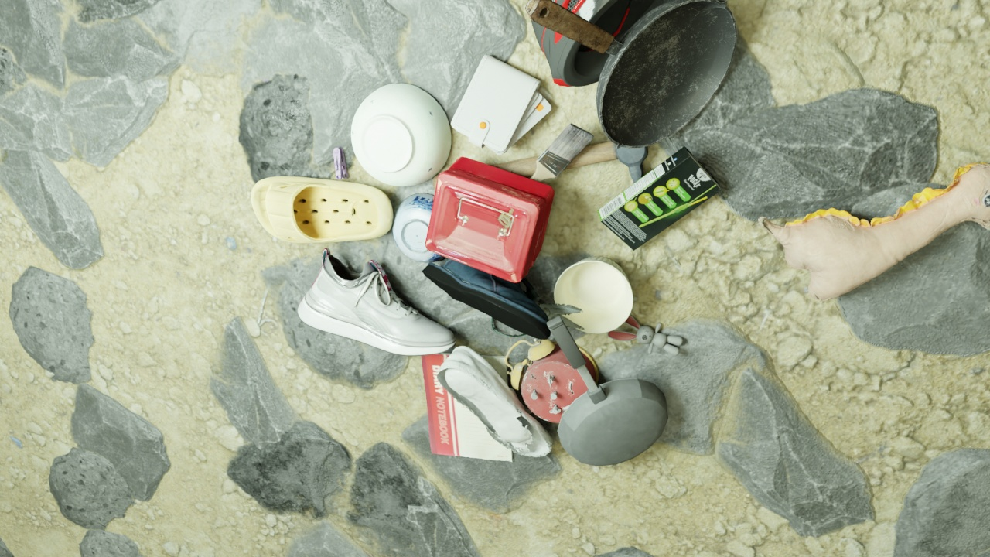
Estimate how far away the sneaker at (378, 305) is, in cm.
115.0
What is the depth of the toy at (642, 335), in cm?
108.2
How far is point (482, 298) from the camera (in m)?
1.000
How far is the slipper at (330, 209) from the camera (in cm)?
111.9
